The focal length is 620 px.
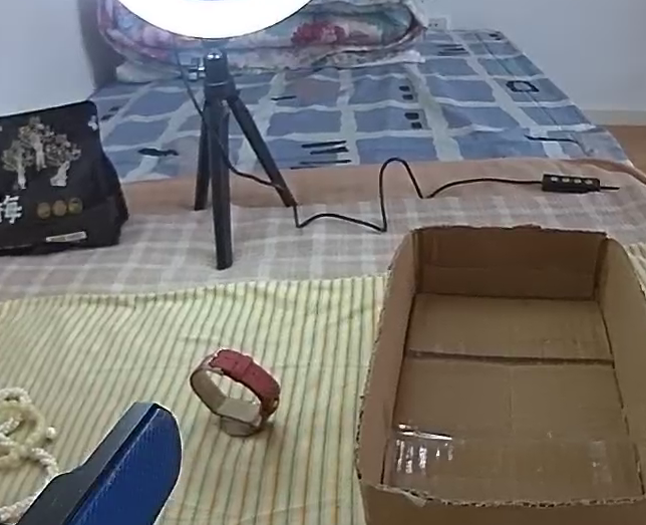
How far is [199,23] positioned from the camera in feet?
1.769

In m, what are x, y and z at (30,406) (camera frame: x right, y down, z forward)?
(-0.225, 0.108, 0.423)

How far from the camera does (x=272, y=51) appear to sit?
1283mm

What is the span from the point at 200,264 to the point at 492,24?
4.643 ft

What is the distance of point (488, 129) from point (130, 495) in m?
0.901

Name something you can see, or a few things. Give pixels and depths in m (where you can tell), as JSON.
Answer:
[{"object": "watch", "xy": [239, 392]}, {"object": "box", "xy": [522, 392], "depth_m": 0.395}]

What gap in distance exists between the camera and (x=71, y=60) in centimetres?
120.7

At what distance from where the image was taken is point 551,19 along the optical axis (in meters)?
1.642

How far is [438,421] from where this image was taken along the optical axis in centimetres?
38.3

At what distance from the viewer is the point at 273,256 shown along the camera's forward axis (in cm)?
59.8

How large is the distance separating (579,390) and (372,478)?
16.7cm

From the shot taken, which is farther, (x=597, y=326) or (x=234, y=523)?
(x=597, y=326)

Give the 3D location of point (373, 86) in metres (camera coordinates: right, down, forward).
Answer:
(0.092, -0.337, 1.154)

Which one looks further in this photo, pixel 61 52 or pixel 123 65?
pixel 123 65

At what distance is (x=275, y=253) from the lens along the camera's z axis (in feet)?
1.973

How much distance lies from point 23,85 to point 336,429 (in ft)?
3.121

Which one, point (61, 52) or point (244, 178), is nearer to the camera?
point (244, 178)

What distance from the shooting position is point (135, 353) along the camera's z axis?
478mm
